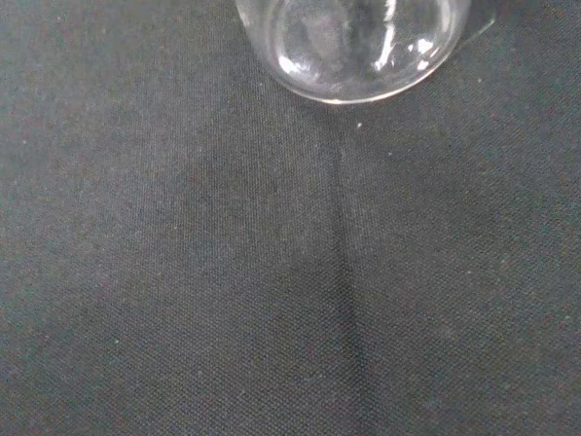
closest between the spot at pixel column 259, row 260 and the spot at pixel column 52, row 116 = spot at pixel column 259, row 260
the spot at pixel column 280, row 414 depth estimate (centimetres) = 13.3
depth at the spot at pixel column 484, row 271 (centimetres) = 13.9
